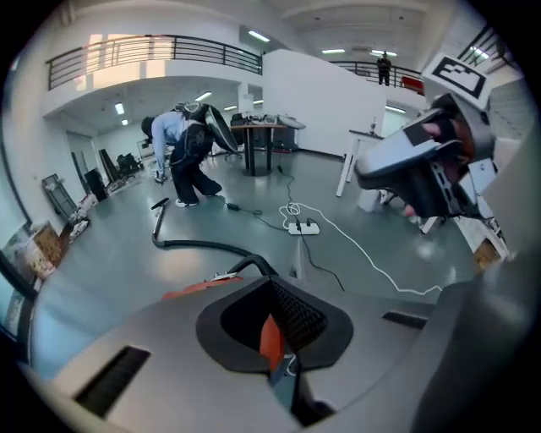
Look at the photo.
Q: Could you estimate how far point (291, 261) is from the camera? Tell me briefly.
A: The depth of point (291, 261) is 0.733 m.
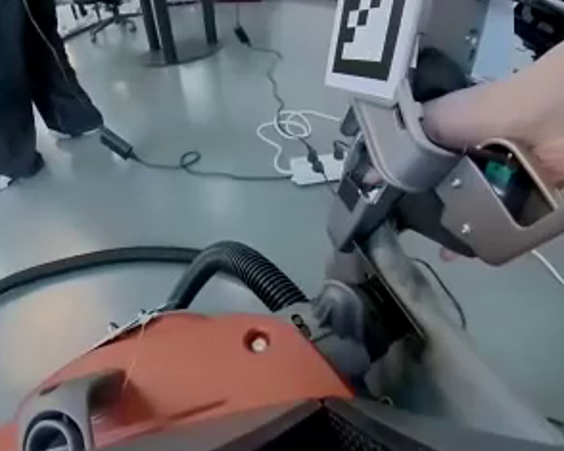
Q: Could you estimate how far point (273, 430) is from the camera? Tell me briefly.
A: The depth of point (273, 430) is 0.077 m.
